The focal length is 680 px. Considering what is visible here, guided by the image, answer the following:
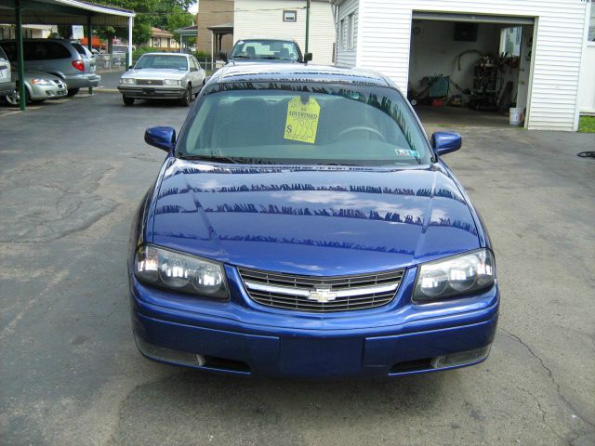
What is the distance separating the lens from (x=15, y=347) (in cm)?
395

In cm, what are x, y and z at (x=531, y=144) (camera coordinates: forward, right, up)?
(1378, 477, 160)

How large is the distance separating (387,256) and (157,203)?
1.28 meters

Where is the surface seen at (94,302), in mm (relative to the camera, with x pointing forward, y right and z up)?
(4707, -1416, -554)

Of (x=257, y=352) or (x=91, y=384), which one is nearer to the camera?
(x=257, y=352)

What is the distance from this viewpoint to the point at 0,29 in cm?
4075

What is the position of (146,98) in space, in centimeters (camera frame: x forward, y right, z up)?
(1880, -421, 348)

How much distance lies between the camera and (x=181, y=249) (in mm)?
3133

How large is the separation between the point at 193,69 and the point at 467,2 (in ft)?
28.5

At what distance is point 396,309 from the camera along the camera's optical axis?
300 centimetres

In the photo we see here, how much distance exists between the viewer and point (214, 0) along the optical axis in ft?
180

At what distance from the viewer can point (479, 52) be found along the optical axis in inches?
889

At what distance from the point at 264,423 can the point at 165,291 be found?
2.60ft

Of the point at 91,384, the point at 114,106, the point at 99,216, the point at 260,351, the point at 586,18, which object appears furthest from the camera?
the point at 114,106

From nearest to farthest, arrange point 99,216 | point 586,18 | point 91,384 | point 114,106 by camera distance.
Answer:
point 91,384 < point 99,216 < point 586,18 < point 114,106

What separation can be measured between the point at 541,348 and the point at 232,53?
46.5 feet

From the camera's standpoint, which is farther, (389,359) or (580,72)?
(580,72)

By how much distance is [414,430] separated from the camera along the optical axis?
10.5 ft

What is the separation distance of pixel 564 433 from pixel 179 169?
253 centimetres

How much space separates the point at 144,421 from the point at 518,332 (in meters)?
2.47

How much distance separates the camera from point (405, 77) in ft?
52.1

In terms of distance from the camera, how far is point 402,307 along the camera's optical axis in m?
3.02
